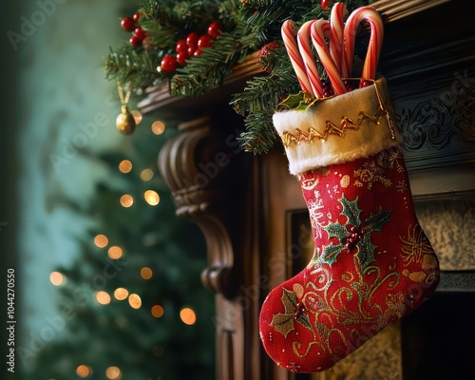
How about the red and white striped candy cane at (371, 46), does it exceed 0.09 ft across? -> yes
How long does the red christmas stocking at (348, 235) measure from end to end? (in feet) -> approx. 1.2 ft
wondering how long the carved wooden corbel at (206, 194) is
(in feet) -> approx. 1.1 ft
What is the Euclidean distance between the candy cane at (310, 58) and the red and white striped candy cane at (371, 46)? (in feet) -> approx. 0.3 ft
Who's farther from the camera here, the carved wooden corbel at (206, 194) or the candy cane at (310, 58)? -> the carved wooden corbel
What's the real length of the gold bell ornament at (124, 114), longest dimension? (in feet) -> approx. 0.3 ft
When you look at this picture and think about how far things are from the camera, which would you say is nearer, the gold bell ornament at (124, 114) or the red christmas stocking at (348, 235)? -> the red christmas stocking
